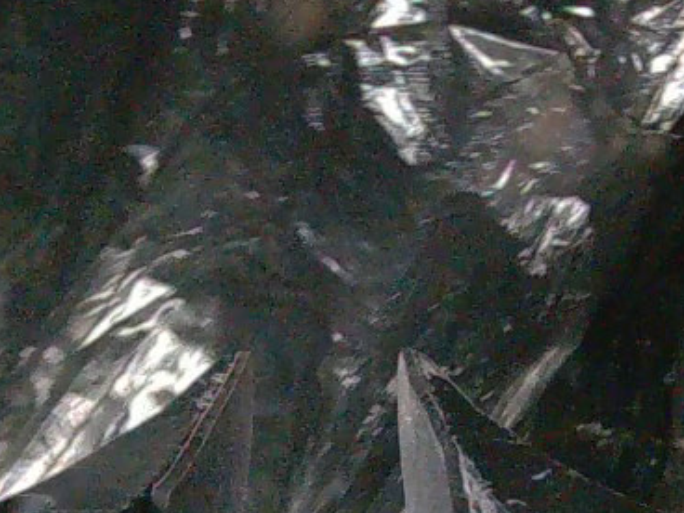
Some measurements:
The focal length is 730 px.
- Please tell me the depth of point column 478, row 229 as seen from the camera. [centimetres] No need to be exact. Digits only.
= 20
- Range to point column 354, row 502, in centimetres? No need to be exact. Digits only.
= 17
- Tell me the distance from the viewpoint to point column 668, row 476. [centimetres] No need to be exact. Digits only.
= 16
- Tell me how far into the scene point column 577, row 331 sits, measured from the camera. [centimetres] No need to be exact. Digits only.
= 19
